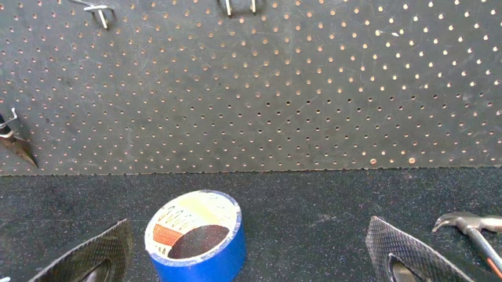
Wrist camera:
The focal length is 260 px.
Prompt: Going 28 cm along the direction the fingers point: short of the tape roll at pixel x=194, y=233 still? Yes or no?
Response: No

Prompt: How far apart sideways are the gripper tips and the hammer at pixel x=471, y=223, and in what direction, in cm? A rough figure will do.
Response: Right: 22 cm

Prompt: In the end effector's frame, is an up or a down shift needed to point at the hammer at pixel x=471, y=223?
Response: Down

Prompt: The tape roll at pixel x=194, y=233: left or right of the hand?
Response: Left

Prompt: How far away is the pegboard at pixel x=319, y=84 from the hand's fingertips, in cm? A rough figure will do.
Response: About 25 cm

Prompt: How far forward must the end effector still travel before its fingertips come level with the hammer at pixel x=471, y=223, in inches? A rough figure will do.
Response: About 5 in

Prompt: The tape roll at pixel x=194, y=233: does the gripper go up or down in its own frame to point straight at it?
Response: Down

